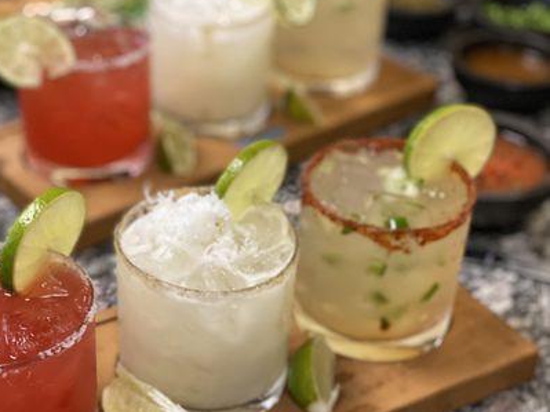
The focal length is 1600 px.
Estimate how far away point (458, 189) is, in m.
0.770
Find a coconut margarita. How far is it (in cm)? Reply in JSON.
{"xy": [207, 302], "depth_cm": 69.3}
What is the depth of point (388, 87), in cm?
102.9
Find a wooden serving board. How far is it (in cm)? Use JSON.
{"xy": [214, 153], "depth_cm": 95.0}
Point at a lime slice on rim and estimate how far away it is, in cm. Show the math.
Position in the image: (40, 237)
Edge pixels: (2, 285), (76, 192)
Apparent size = sqrt((76 - 2)**2 + (285 - 192)**2) = 119 px
True size ~ 5.1 cm
Depth = focal length * true size / apparent size = 1600 * 5.1 / 119 = 68.6 cm
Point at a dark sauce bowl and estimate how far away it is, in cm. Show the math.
Position in the image: (498, 86)
Edge pixels: (451, 43), (549, 101)
Apparent size = sqrt((549 - 451)**2 + (101 - 43)**2) = 114 px
True size ~ 7.3 cm
Depth = focal length * true size / apparent size = 1600 * 7.3 / 114 = 102.5 cm
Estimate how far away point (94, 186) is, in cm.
91.4
